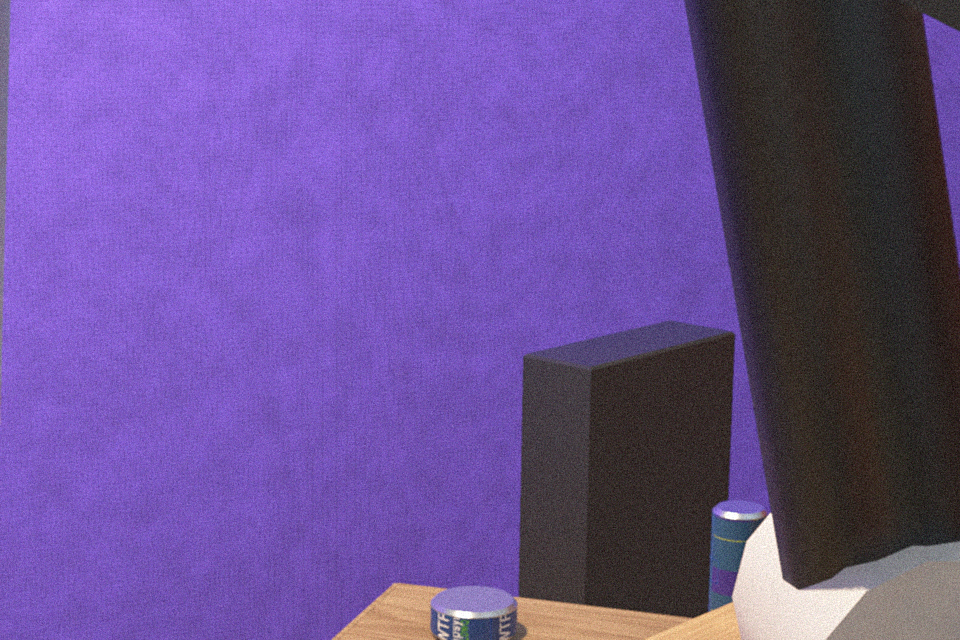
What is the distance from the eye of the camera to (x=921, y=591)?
702 mm

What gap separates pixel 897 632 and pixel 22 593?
2.540 m

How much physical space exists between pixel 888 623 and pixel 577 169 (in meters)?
2.714

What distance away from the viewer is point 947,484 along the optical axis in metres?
0.717

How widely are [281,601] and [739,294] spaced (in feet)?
8.631

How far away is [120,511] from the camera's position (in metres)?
3.127

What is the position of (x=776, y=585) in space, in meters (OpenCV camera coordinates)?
(0.114, 0.102, 0.766)

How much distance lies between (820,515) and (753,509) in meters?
1.208

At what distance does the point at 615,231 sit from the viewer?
3.451m

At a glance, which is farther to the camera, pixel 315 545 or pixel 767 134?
pixel 315 545

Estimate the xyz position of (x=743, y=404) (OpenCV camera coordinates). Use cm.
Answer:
(48.0, 15.4, 364.6)

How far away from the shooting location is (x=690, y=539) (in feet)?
9.197

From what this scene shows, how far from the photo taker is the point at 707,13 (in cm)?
69.7

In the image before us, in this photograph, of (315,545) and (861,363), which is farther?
(315,545)

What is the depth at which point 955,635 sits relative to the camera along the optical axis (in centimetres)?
70.7

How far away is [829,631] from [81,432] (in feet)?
8.142

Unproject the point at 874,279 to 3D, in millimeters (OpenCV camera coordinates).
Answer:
(137, -14, 696)

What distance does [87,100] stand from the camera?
9.781ft

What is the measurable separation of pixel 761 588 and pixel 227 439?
2.459 m

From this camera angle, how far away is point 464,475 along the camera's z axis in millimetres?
3402
